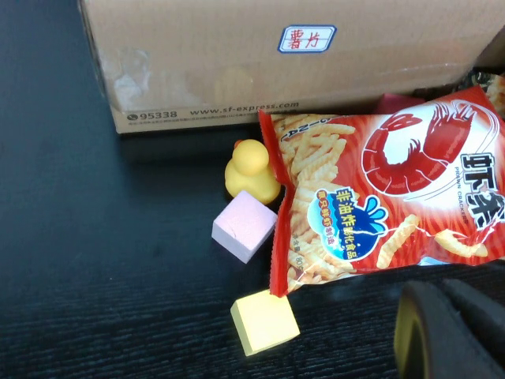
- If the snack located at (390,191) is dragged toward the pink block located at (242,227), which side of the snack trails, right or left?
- right
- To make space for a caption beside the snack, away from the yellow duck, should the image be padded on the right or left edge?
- right
